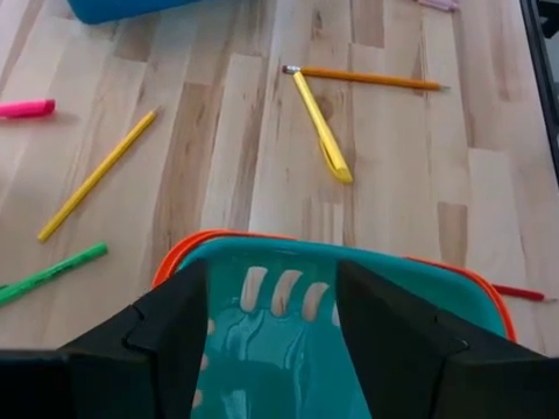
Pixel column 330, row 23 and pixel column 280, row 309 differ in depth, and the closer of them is pixel column 280, row 309.
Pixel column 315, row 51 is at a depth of 44.0 centimeters.
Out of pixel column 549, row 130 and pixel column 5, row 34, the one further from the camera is pixel column 549, row 130.
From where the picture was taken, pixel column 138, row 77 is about 39.2 centimeters away.
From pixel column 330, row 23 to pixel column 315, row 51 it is 5.0 centimeters.
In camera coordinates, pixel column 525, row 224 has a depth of 39.8 centimeters.
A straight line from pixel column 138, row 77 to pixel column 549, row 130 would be 45.5 centimeters long.
